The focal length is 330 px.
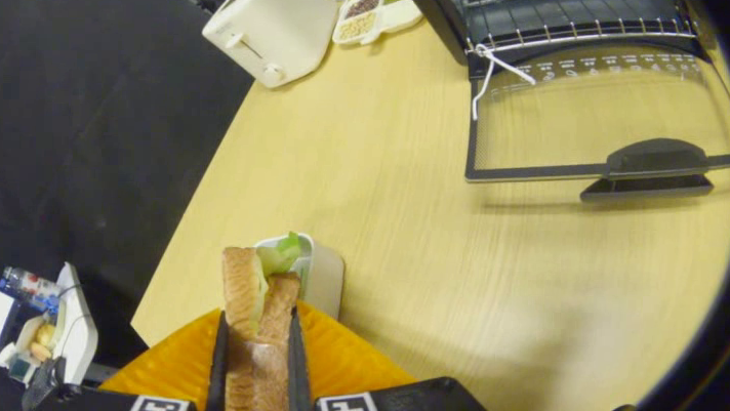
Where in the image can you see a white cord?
(493, 60)

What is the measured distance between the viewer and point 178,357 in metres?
0.087

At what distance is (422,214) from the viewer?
0.261m

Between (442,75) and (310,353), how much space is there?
313mm

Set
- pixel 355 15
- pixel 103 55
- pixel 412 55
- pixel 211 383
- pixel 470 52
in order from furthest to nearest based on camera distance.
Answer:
pixel 103 55 → pixel 355 15 → pixel 412 55 → pixel 470 52 → pixel 211 383

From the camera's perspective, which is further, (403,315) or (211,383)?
(403,315)

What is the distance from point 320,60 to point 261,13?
4.60 inches

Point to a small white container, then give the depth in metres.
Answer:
(323,271), 0.239 metres

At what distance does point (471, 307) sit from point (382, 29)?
0.387 meters

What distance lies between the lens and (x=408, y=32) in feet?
1.265

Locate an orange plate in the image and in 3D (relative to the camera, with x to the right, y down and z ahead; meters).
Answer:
(347, 358), at (-0.002, 0.059, 0.102)

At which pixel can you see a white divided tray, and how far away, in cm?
(377, 12), 41.0 cm

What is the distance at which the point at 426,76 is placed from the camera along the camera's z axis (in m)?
0.326

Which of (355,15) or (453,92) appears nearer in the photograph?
(453,92)

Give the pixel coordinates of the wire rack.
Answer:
[567, 25]

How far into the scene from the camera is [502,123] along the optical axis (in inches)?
9.73

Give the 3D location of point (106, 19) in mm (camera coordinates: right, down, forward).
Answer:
(-595, -534, 494)

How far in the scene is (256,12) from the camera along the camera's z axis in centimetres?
32.5

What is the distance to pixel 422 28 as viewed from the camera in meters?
0.376

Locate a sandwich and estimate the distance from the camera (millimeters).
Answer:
[257,317], 125 millimeters

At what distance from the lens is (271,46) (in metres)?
0.377

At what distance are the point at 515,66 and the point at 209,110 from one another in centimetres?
80.6

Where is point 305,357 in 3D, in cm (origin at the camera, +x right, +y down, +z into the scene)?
(-1.6, 5.9, 10.0)
